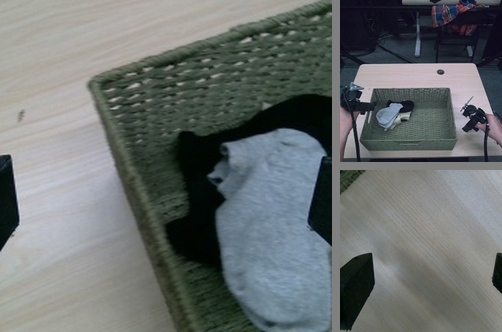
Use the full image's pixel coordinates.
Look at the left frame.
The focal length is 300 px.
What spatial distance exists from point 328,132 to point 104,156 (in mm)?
198

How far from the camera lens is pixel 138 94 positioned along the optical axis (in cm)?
20.2

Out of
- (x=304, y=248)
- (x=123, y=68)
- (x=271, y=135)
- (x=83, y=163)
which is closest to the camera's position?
(x=123, y=68)

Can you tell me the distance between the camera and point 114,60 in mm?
338

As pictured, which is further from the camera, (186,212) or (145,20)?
(145,20)

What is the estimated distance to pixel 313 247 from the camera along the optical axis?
0.682 ft

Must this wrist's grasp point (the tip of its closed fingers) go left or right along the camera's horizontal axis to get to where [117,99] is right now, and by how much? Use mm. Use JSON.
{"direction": "left", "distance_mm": 34}

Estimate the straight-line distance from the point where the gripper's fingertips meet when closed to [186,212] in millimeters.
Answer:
152

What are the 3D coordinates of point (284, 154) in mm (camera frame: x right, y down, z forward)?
(88, -9, 232)

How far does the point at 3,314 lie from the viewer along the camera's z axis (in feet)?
0.749

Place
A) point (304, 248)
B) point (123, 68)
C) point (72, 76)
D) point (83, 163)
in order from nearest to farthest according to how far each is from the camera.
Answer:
point (123, 68) → point (304, 248) → point (83, 163) → point (72, 76)

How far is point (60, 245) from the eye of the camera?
252 millimetres

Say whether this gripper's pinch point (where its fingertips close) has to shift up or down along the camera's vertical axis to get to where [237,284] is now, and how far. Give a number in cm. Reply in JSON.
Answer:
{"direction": "down", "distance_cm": 7.0}

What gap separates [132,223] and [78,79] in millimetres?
173

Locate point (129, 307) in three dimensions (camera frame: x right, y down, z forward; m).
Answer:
(-0.029, 0.112, 0.234)

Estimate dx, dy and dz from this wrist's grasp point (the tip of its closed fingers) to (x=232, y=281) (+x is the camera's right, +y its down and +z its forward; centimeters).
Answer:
(4.0, 6.8, 7.4)

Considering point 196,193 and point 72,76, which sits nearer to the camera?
point 196,193

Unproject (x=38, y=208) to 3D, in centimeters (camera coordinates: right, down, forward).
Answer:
(-11.7, 3.8, 26.5)

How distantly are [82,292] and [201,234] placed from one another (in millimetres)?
107

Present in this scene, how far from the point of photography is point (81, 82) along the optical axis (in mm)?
324

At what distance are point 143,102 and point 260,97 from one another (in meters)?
0.118

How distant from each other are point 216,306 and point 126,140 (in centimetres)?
14.6

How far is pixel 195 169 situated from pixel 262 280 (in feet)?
0.338

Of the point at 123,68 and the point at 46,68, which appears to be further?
the point at 46,68

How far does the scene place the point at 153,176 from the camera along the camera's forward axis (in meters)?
0.271

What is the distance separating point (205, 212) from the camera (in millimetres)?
234

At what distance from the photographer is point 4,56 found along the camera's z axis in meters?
0.339
